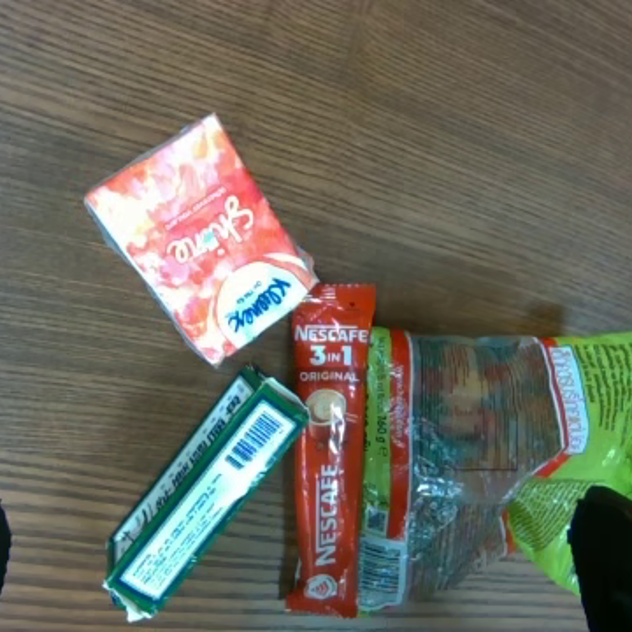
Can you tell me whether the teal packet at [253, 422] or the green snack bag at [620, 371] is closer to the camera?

teal packet

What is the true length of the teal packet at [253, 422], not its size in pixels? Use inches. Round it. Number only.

4

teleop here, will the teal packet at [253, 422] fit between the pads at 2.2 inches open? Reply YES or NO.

YES.

